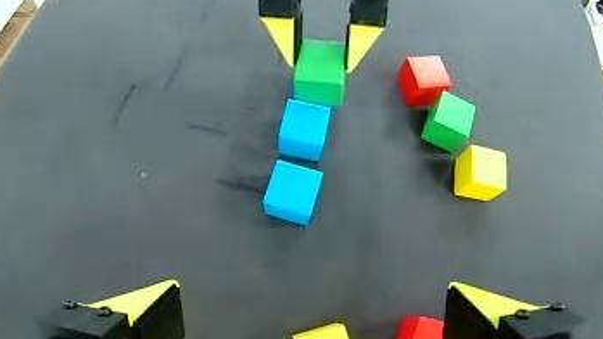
- Pick the green cube seen at (446,130) as your reference: is the blue cube seen at (292,185) to the left or to the right in the frame?
- left
- Hey, quick question: would the blue cube seen at (292,185) be too wide for the gripper if the fingers open to 4 cm? (Y/N)
- N
